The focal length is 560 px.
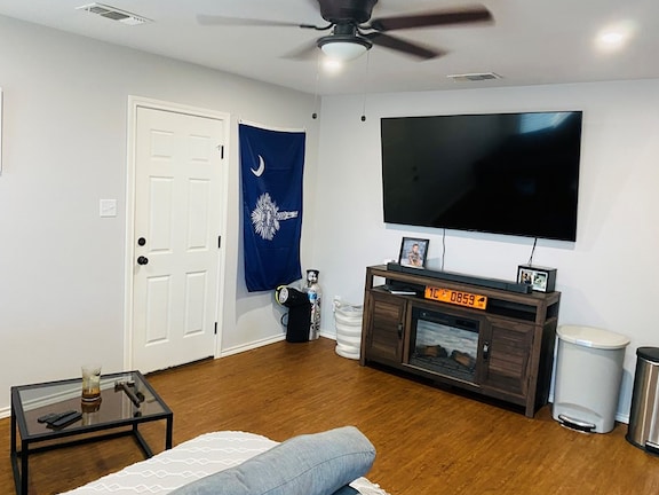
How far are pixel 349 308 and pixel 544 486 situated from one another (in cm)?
244

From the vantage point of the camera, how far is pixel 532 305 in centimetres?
400

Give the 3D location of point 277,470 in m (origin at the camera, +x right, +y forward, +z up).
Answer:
(-0.13, 1.38, -0.55)

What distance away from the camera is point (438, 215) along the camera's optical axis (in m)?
4.75

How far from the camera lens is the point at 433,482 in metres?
3.00

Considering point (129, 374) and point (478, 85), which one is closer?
point (129, 374)

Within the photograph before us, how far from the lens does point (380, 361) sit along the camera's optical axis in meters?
4.77

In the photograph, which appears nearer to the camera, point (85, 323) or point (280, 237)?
point (85, 323)

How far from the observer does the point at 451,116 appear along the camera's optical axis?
4407mm

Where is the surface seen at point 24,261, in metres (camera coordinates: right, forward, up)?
(-1.90, 3.44, -0.09)

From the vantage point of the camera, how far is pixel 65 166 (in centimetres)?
358

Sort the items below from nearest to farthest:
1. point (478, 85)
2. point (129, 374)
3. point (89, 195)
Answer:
point (129, 374) < point (89, 195) < point (478, 85)

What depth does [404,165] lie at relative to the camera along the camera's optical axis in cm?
482

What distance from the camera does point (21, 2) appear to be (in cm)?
290

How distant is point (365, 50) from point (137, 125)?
2.14 metres

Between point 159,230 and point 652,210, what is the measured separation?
3543 millimetres

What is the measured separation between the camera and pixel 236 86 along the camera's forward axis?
4636mm

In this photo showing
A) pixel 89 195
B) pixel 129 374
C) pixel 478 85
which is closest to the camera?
pixel 129 374

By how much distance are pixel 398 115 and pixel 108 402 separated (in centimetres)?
346

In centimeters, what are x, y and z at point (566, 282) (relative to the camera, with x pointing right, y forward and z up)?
(179, 425, -26)

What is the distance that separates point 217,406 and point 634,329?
2.97 metres

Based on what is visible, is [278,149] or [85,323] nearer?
[85,323]

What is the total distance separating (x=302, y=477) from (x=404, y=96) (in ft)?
13.6
